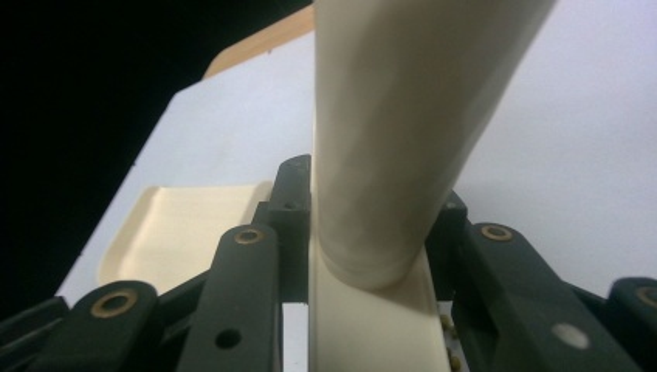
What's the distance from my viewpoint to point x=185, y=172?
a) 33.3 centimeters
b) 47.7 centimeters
a
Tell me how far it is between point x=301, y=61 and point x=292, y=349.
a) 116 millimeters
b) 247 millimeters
b
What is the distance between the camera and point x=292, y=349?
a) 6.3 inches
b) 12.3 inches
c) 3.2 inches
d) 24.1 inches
a
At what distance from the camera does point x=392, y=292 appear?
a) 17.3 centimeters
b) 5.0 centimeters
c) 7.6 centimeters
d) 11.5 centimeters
c
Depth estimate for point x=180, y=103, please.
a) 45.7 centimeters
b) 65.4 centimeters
a
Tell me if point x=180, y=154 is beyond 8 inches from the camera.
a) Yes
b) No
a
